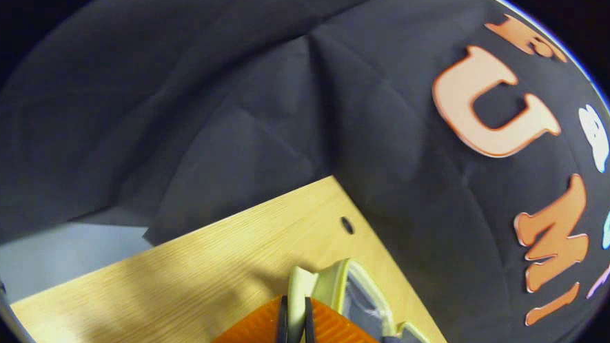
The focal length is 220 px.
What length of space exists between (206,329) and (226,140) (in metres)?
0.700

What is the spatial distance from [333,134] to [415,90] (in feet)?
0.986

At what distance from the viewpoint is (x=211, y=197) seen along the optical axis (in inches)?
32.71

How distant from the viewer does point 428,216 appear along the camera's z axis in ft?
1.882

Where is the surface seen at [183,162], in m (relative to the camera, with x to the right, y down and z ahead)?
(-0.493, -0.059, 0.810)

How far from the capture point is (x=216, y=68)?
0.571 metres

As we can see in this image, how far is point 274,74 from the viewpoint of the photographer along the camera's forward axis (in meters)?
0.654

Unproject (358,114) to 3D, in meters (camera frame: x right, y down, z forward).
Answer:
(0.159, -0.196, 0.629)

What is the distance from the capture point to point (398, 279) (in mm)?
594

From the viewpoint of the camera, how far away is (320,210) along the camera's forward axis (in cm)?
53.1

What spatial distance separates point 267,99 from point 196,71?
10.11 inches

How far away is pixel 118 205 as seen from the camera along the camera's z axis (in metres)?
0.730

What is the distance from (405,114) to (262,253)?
54.0 cm

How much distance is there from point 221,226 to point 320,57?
2.048 ft

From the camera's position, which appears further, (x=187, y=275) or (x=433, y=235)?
(x=433, y=235)

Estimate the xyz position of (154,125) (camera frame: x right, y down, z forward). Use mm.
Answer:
(-524, -207, 635)

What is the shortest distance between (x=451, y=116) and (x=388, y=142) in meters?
0.211

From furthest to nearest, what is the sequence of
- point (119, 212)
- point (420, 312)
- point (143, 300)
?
1. point (119, 212)
2. point (420, 312)
3. point (143, 300)

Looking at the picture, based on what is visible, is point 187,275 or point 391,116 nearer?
point 187,275

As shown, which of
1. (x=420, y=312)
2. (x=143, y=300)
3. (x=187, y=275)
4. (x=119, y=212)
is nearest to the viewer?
(x=143, y=300)

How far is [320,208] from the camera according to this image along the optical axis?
54.0 centimetres

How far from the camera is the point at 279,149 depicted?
2.441ft

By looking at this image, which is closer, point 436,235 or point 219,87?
point 436,235
